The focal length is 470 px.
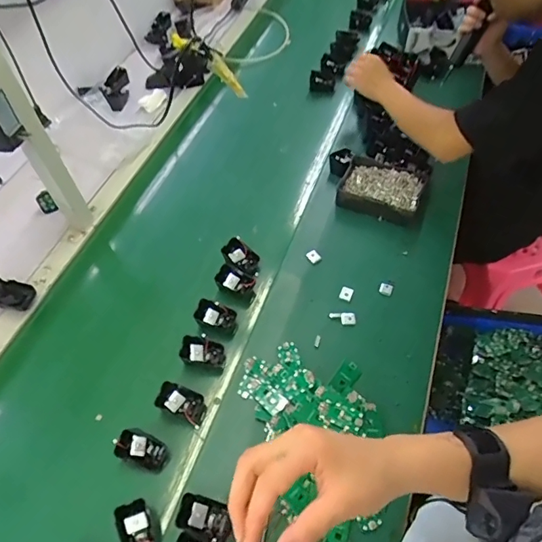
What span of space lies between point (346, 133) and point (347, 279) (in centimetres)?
45.5

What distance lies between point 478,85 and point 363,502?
113.6 cm

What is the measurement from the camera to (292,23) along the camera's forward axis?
147.5 cm

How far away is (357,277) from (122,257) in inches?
19.59

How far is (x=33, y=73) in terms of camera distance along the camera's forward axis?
1.12 metres

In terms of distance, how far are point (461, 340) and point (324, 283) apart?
39.7 cm

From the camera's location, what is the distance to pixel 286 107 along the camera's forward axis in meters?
1.24

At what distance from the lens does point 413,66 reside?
4.019 ft

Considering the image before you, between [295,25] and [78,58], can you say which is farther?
[295,25]

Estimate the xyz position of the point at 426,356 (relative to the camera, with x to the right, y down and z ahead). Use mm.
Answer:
(259, 143, 789)

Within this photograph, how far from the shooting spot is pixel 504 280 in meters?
1.25

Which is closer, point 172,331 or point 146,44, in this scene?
point 172,331

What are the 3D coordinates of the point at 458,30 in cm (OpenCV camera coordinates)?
(47.0, -60.4, 118.6)

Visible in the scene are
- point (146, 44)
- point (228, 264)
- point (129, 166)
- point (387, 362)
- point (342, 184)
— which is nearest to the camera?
point (387, 362)

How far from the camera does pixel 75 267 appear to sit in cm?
101.2

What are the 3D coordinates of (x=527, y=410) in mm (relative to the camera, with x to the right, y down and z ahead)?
(480, 261, 884)

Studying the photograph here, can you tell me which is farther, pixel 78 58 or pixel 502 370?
pixel 78 58

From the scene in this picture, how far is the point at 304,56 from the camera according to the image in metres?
1.27

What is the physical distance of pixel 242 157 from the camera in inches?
47.89

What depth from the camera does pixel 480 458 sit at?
366mm

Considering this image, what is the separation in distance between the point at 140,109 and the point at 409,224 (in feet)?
2.48

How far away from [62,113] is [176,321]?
1.957ft

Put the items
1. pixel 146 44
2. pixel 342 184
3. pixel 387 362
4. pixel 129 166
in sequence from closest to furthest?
pixel 387 362 < pixel 342 184 < pixel 129 166 < pixel 146 44
